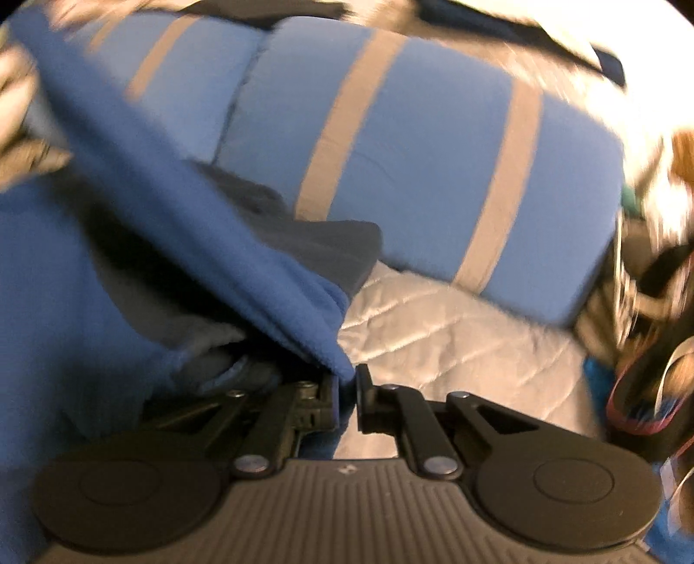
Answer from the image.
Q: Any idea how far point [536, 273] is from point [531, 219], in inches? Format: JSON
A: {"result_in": 2.7}
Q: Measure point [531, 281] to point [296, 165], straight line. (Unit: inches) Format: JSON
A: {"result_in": 13.1}
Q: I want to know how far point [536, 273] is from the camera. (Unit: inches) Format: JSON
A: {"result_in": 14.1}
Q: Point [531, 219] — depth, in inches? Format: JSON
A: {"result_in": 13.5}
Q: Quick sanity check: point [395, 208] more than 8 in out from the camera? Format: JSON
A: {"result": true}
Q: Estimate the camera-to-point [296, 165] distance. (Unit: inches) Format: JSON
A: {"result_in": 15.1}
